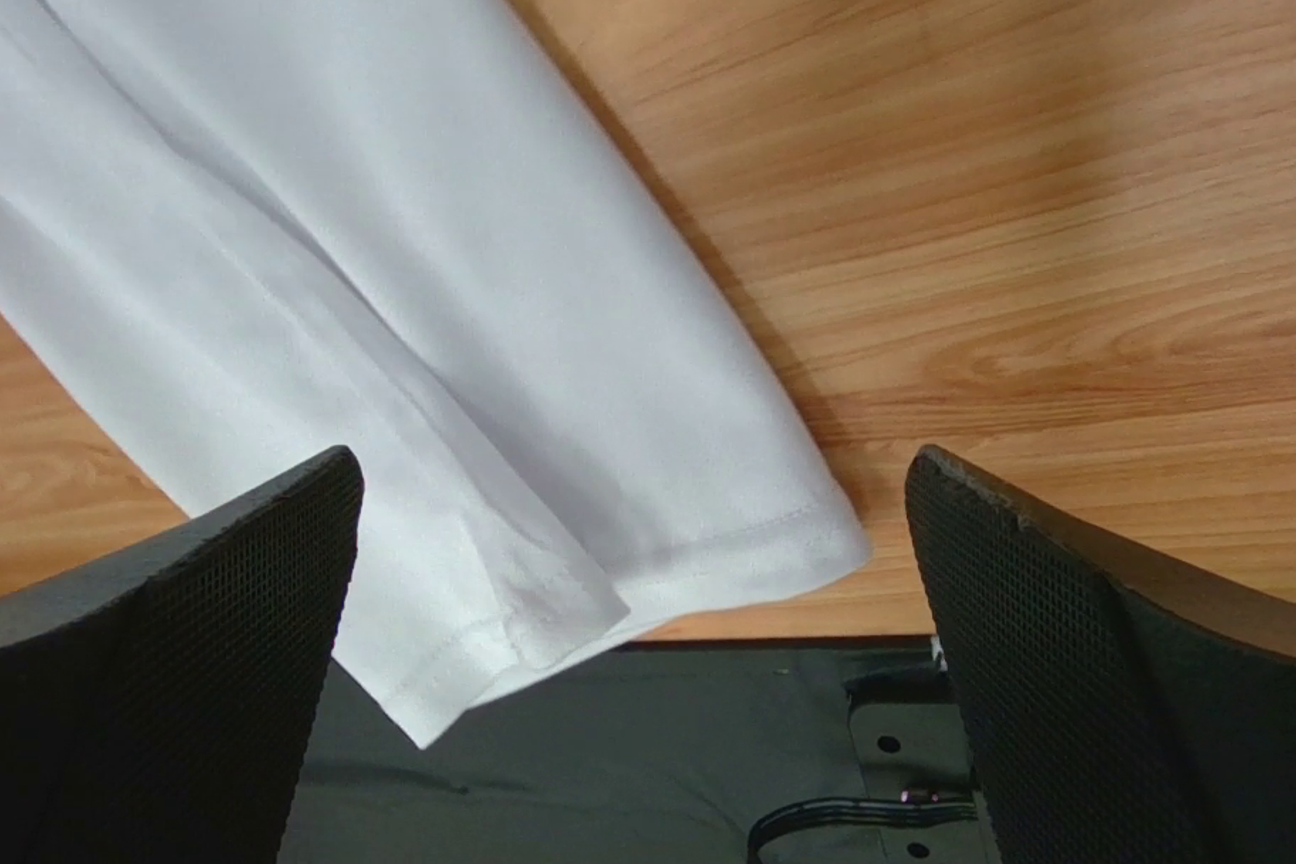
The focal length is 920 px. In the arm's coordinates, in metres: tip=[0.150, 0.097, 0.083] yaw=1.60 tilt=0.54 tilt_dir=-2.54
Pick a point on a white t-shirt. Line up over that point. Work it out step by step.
White t-shirt: pixel (164, 58)
Going straight down, the gripper lands at: (743, 292)
Error right in the picture ≈ -0.154 m
Error up in the picture ≈ 0.050 m
Picture right, in the arm's axes = (cos(yaw), sin(yaw)) = (cos(1.60), sin(1.60)) = (-0.029, 1.000)
Picture up, in the arm's axes = (-sin(yaw), cos(yaw)) = (-1.000, -0.029)
Move = error right × picture right + error up × picture up = -0.154 × (-0.029, 1.000) + 0.050 × (-1.000, -0.029) = (-0.046, -0.155) m
New position = tip + move = (0.150, 0.097) + (-0.046, -0.155) = (0.104, -0.058) m
Length of the move = √((-0.046)² + (-0.155)²) = 0.162 m
Lined up before the move (within 0.02 m)? 0.162 ≥ 0.02, so no
